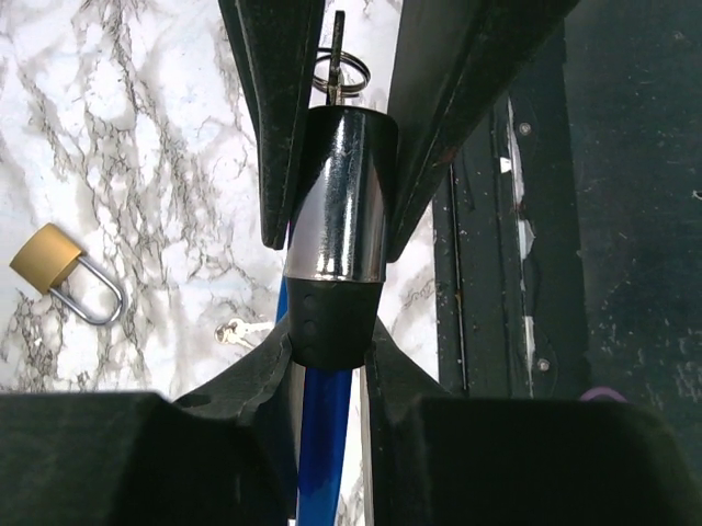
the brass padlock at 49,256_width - 5 centimetres
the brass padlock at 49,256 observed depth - 42 centimetres
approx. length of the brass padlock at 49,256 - 11 centimetres
